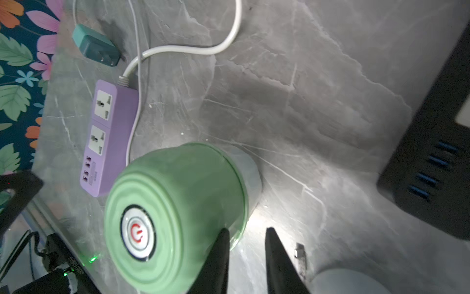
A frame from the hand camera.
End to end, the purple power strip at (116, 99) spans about 0.156 m.
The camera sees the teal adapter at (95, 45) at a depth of 0.235 m.
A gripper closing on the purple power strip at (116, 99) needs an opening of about 0.059 m.
